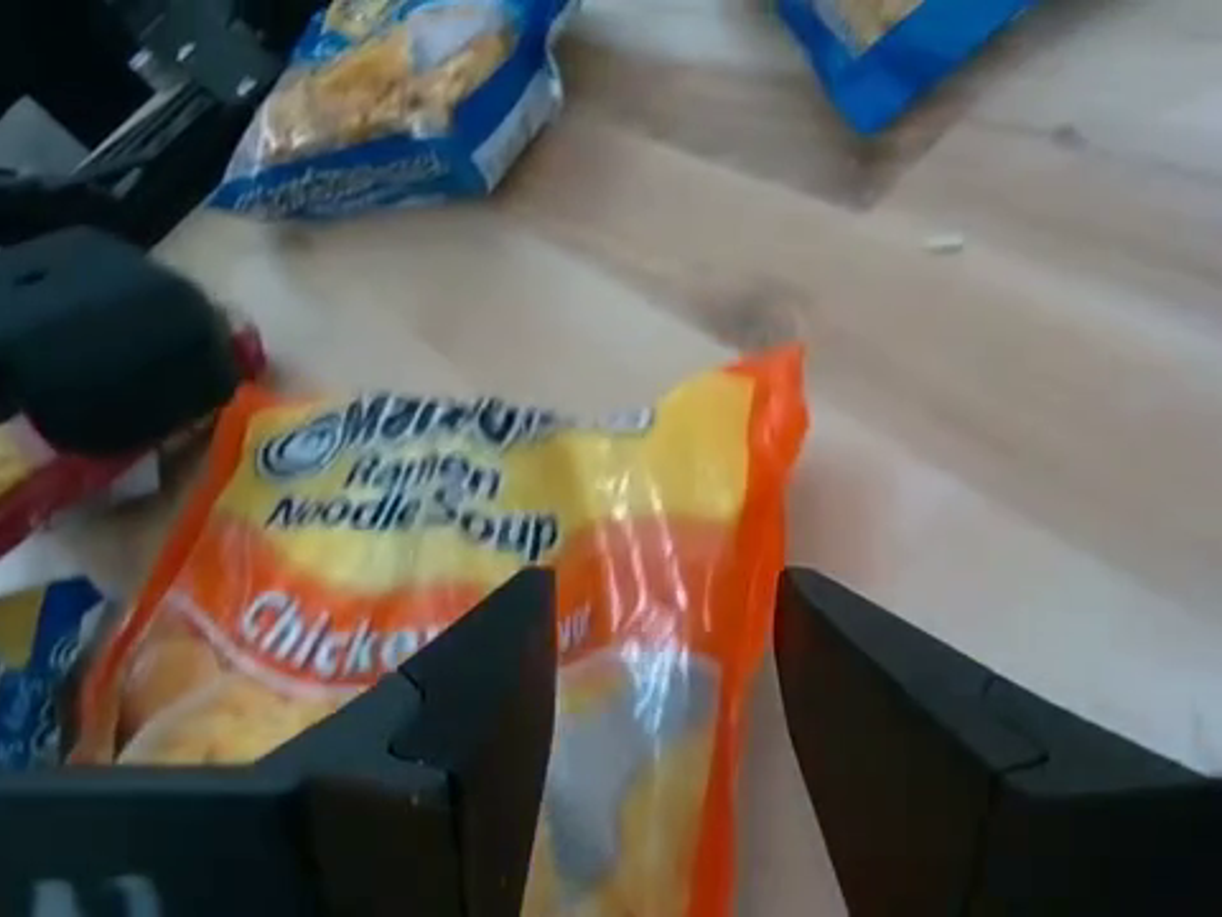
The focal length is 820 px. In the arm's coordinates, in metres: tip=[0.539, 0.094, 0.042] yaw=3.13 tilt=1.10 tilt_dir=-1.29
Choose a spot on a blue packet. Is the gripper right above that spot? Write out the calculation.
Blue packet: pixel (889, 47)
Going straight down, the gripper lands at: (770, 702)
Error right in the image ≈ 0.054 m
Error up in the image ≈ 0.135 m
Image right, in the arm's axes = (cos(yaw), sin(yaw)) = (cos(3.13), sin(3.13)) = (-1.000, 0.012)
Image up, in the arm's axes = (-sin(yaw), cos(yaw)) = (-0.012, -1.000)
Move = error right * image right + error up * image up = 0.054 * (-1.000, 0.012) + 0.135 * (-0.012, -1.000) = (-0.056, -0.134) m
New position = tip + move = (0.539, 0.094) + (-0.056, -0.134) = (0.483, -0.040) m
Length of the move = sqrt((-0.056)^2 + (-0.134)^2) = 0.145 m
Lined up (within 0.02 m)? 0.145 >= 0.02, so no
